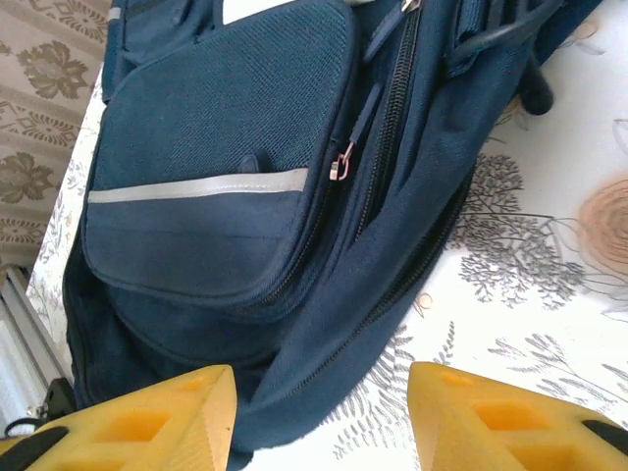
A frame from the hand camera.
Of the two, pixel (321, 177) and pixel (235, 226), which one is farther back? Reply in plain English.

Comparing how far pixel (321, 177) and pixel (235, 226) are from the camera, the farther is pixel (235, 226).

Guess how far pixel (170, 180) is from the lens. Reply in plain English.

Relative to the camera, pixel (170, 180) sits at a depth of 0.227 m.

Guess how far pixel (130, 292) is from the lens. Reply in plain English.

Pixel (130, 292) is at a depth of 0.252 m.

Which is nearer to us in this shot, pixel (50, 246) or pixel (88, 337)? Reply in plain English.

Of pixel (50, 246) and pixel (88, 337), nearest the camera position is pixel (88, 337).

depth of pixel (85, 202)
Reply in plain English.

Looking through the camera, pixel (85, 202) is about 0.298 m away.

